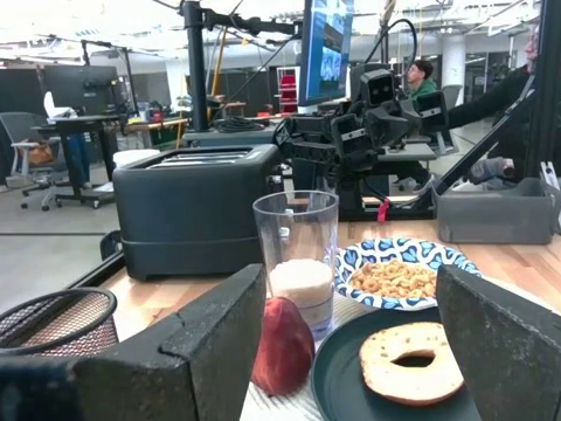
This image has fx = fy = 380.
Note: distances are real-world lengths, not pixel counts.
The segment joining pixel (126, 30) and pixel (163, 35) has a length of 0.41 m.
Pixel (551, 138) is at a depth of 0.67 m.
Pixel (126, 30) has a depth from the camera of 4.72 m.
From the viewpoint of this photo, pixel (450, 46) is 4.03 m away.
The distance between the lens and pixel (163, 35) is 4.85 m.
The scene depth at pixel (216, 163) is 0.54 m.
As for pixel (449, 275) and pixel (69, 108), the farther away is pixel (69, 108).
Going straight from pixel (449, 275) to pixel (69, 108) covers 4.86 m.
